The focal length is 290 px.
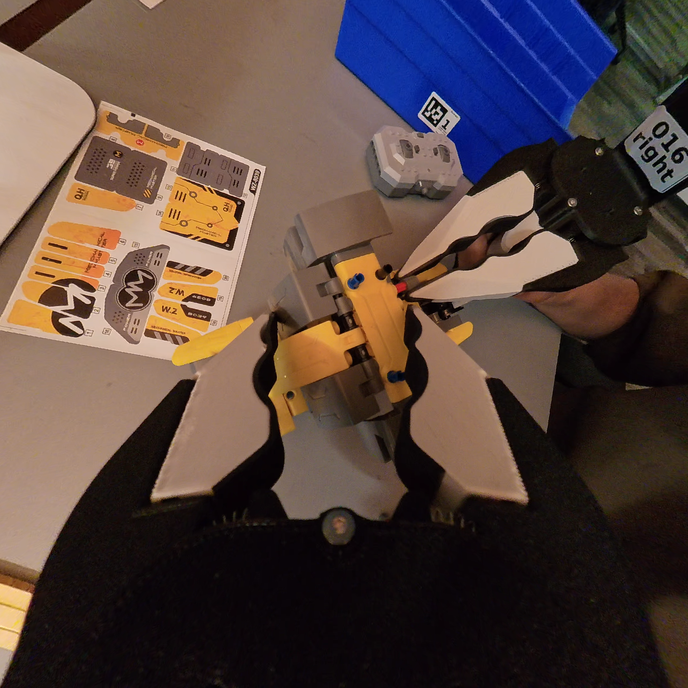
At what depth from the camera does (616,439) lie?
303mm

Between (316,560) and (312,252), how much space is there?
119 millimetres

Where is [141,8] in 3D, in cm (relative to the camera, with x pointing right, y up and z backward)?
(-17.8, 29.5, -25.4)

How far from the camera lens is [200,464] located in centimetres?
6.6

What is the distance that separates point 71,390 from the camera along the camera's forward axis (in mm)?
188

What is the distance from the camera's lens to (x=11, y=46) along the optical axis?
0.698 ft

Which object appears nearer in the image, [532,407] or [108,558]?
[108,558]

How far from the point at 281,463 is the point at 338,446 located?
0.177 metres

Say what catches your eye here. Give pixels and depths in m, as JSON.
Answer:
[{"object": "yellow-and-grey brick model", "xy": [346, 335], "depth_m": 0.136}, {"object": "grey table", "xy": [260, 74], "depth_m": 0.286}]

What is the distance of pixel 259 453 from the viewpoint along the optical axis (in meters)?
0.069

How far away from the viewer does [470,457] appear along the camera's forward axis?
0.224 feet

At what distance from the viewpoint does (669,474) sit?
257mm

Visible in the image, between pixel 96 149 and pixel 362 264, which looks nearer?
pixel 362 264

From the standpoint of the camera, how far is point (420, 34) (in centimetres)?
27.0

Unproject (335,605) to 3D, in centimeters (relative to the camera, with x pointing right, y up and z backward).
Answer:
(-0.1, -3.9, -4.3)

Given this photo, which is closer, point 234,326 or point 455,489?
point 455,489

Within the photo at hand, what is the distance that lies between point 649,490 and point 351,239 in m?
0.354

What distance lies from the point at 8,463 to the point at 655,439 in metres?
0.511
